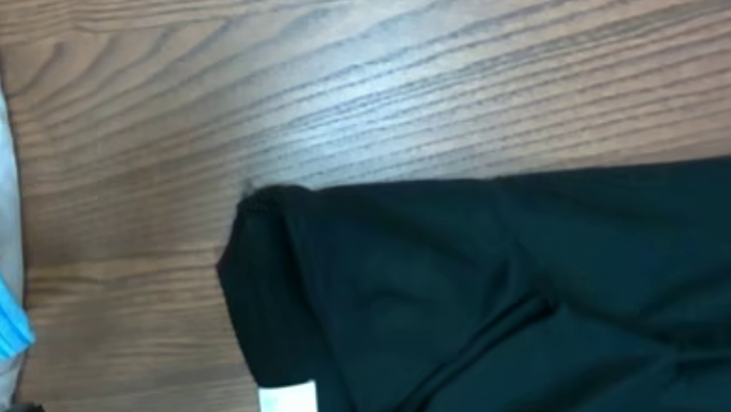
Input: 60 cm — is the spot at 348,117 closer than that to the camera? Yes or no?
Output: yes
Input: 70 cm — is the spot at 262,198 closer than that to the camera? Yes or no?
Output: yes
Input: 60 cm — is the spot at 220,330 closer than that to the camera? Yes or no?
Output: yes
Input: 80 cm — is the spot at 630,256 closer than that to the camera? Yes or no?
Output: yes
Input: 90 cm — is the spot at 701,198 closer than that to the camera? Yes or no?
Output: yes
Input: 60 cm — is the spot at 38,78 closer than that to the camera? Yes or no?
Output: yes
